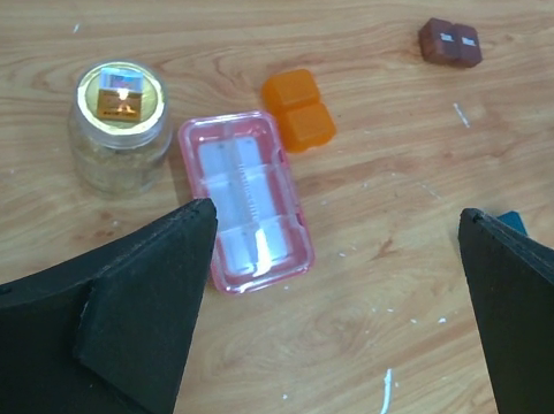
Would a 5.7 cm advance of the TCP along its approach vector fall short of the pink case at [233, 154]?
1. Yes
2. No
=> 1
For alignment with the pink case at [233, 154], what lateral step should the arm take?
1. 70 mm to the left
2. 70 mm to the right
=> 1
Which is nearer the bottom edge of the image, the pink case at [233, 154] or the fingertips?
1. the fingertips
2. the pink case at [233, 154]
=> 1
